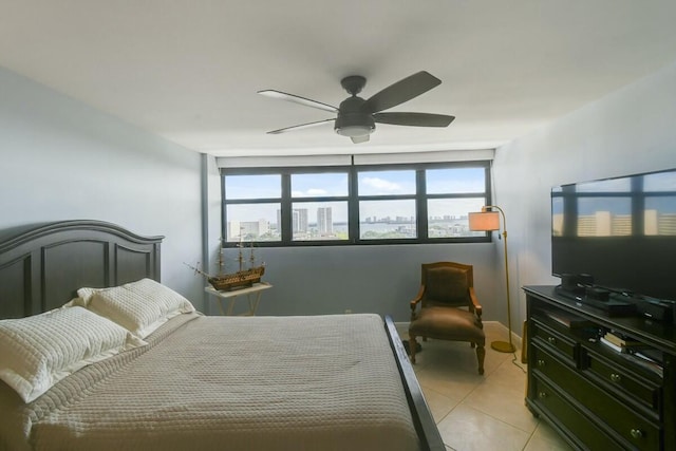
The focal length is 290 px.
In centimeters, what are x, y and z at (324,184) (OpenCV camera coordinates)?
(-19, -58, 406)

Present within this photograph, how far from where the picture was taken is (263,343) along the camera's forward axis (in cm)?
185

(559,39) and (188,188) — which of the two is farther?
(188,188)

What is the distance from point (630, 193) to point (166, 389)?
106 inches

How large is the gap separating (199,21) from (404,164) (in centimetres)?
306

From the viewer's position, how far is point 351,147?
3.57 m

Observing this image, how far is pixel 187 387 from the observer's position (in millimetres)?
1343

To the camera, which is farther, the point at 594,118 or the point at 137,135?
the point at 137,135

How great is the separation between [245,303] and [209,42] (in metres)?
3.32

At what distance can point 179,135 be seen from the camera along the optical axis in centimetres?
298

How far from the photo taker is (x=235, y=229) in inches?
162

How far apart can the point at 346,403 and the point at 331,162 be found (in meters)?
3.18

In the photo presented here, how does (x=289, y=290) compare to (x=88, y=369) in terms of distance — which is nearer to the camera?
(x=88, y=369)

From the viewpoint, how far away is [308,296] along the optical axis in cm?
391

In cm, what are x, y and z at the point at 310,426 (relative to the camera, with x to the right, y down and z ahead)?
(-11, 77, 110)

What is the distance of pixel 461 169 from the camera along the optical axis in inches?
156

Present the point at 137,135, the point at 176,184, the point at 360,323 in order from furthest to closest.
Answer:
the point at 176,184, the point at 137,135, the point at 360,323

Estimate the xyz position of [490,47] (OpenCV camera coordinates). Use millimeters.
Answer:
(805, -941, 1512)

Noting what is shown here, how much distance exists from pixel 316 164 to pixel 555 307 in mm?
3026

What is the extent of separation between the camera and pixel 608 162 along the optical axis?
2150mm

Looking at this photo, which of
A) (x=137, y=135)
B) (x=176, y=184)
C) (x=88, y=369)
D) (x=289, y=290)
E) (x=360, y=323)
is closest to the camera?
(x=88, y=369)

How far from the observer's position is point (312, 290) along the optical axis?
12.8 feet

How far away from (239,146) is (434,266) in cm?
280
